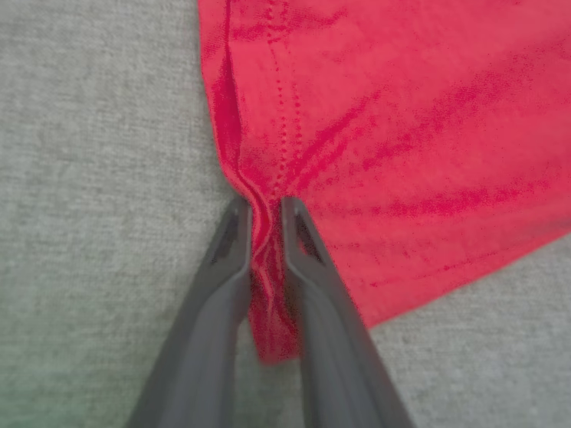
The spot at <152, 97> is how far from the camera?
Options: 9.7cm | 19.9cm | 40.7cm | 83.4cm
9.7cm
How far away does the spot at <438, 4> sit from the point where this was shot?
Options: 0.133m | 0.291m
0.133m
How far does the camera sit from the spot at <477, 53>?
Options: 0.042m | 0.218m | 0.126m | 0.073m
0.126m
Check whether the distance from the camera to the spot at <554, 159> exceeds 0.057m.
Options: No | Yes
Yes
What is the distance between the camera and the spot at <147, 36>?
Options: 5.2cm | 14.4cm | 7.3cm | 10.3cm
10.3cm
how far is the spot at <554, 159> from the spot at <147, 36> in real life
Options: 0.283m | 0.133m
0.133m
